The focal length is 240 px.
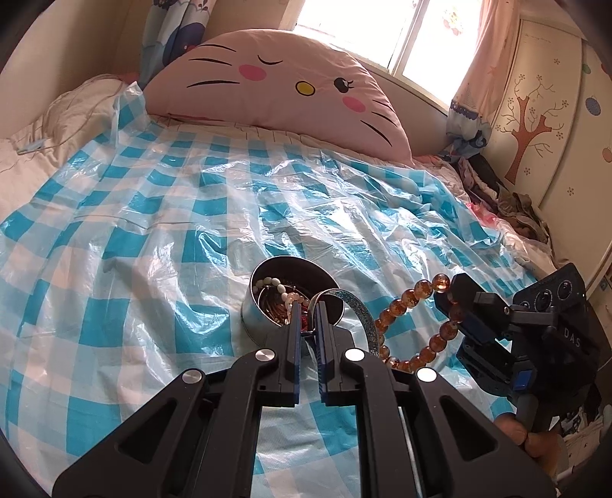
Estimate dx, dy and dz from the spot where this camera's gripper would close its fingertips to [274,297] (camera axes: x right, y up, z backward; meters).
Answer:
(-0.030, -0.015, -0.111)

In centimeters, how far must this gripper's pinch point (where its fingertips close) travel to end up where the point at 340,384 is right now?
6.4

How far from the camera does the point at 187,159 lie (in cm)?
49.4

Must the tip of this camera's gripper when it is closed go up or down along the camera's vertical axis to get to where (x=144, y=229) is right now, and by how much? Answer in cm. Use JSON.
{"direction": "up", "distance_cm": 6.1}

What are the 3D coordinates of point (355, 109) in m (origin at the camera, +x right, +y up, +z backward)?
(0.193, 0.528, -0.767)

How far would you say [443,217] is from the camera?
62.7 centimetres

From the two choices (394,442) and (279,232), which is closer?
(394,442)

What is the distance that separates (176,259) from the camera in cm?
24.3

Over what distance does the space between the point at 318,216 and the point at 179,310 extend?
290mm

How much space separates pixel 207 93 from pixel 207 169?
0.394 m

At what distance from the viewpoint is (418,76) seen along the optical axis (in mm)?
1022

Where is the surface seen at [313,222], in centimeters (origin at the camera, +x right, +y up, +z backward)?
(1.6, 4.5, -39.6)

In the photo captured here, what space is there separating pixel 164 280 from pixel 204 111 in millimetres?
701

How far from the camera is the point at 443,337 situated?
0.120 metres

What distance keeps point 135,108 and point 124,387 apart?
0.660 m

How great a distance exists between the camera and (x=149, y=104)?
1.821 ft

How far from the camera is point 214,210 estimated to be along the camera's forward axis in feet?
1.148

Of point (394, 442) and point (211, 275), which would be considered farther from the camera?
point (211, 275)

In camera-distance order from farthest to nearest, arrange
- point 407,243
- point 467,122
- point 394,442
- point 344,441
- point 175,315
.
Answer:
point 467,122 → point 407,243 → point 175,315 → point 344,441 → point 394,442

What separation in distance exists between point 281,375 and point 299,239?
281 mm

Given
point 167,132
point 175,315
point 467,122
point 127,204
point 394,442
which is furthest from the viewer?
point 467,122

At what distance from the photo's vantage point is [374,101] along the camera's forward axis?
797 millimetres

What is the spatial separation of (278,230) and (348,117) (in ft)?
2.139

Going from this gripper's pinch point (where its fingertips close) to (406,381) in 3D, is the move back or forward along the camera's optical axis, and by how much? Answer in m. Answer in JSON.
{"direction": "back", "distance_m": 0.059}

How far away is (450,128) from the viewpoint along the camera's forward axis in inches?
43.04

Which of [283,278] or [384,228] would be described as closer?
[283,278]

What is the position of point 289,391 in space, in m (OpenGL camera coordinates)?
(-0.005, -0.046, -0.067)
